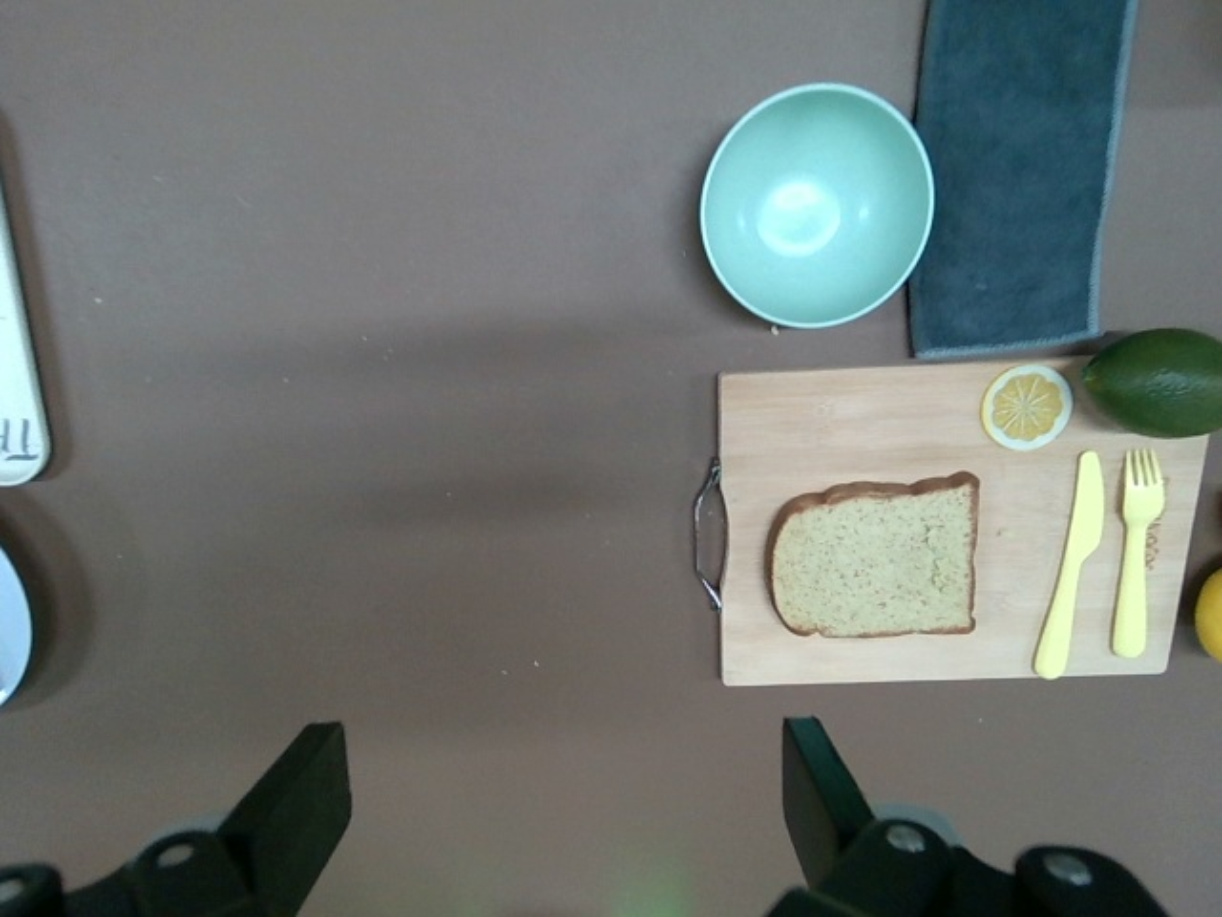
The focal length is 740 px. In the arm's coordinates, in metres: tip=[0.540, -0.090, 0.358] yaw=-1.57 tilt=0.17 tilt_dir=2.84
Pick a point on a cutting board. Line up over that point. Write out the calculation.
Cutting board: at (799, 430)
Going straight down, the gripper lands at: (619, 406)
Error right in the image: about 0.122 m
Error up in the image: about -0.016 m
Image right, in the arm's axes = (cos(yaw), sin(yaw)) = (cos(-1.57), sin(-1.57)) = (0.001, -1.000)
Image up, in the arm's axes = (-sin(yaw), cos(yaw)) = (1.000, 0.001)
Move = error right * image right + error up * image up = 0.122 * (0.001, -1.000) + (-0.016) * (1.000, 0.001) = (-0.016, -0.122) m
Goal = tip + move = (0.540, -0.090) + (-0.016, -0.122) = (0.524, -0.212) m
Length of the move = sqrt((-0.016)^2 + (-0.122)^2) = 0.123 m
Lined up already (within 0.02 m)? 0.123 >= 0.02, so no
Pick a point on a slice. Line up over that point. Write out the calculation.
Slice: at (871, 558)
Going straight down, the gripper lands at: (619, 406)
Error right in the image: about 0.174 m
Error up in the image: about -0.104 m
Image right, in the arm's axes = (cos(yaw), sin(yaw)) = (cos(-1.57), sin(-1.57)) = (0.001, -1.000)
Image up, in the arm's axes = (-sin(yaw), cos(yaw)) = (1.000, 0.001)
Move = error right * image right + error up * image up = 0.174 * (0.001, -1.000) + (-0.104) * (1.000, 0.001) = (-0.104, -0.174) m
Goal = tip + move = (0.540, -0.090) + (-0.104, -0.174) = (0.436, -0.264) m
Length of the move = sqrt((-0.104)^2 + (-0.174)^2) = 0.203 m
Lined up already (within 0.02 m)? 0.203 >= 0.02, so no
